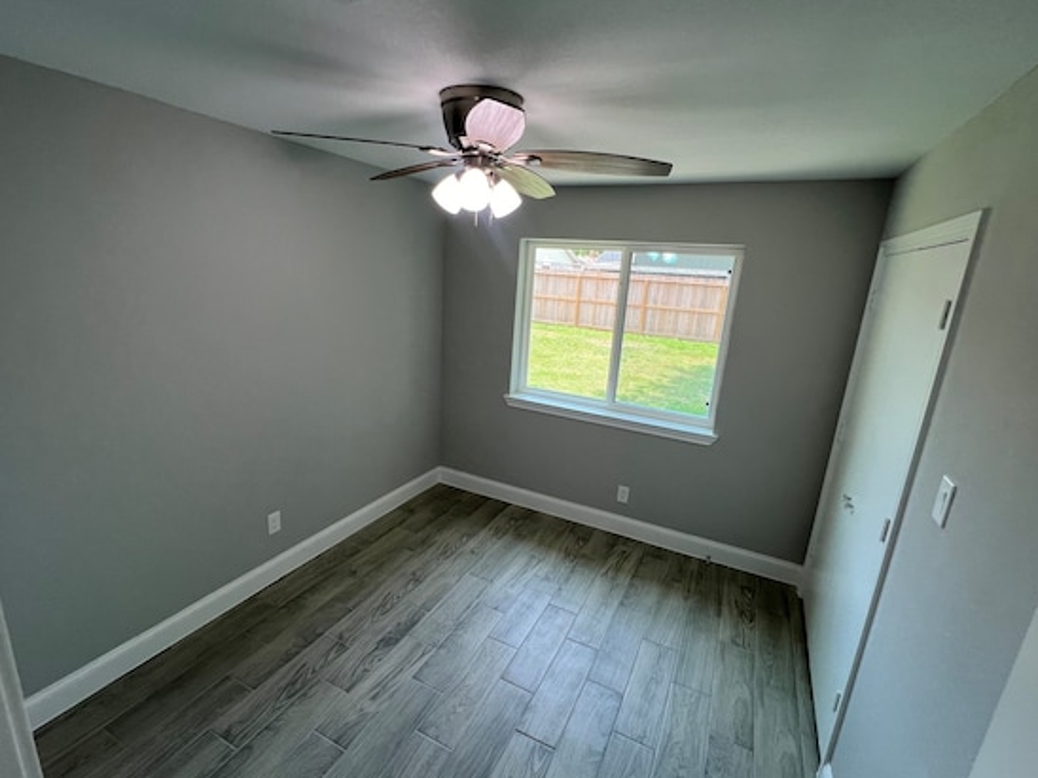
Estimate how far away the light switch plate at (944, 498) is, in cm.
127.5
